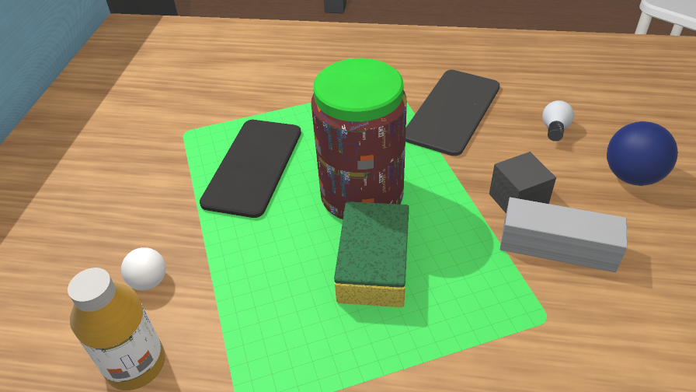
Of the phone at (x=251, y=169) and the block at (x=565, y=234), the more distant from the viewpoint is the phone.
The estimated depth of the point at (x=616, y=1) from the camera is two hundred forty-nine centimetres.
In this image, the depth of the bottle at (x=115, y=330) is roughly forty-four centimetres.
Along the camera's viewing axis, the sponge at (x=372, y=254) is fifty-four centimetres out.
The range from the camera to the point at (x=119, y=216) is sixty-four centimetres.
